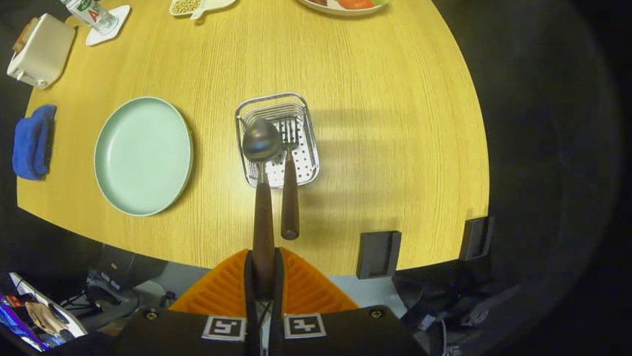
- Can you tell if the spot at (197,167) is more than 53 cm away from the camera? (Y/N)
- N
